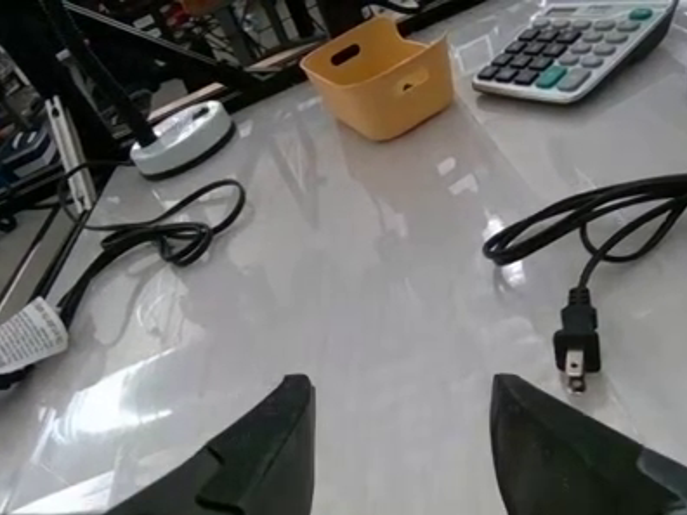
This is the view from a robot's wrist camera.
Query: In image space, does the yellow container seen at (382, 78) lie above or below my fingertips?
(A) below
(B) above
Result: B
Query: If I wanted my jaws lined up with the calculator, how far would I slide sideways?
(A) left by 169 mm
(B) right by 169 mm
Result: B
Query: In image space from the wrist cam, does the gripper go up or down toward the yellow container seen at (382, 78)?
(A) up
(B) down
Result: A
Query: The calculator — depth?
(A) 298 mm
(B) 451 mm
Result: B
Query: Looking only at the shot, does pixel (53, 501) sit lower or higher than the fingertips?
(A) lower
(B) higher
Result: A
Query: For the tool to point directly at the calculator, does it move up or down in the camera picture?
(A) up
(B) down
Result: A
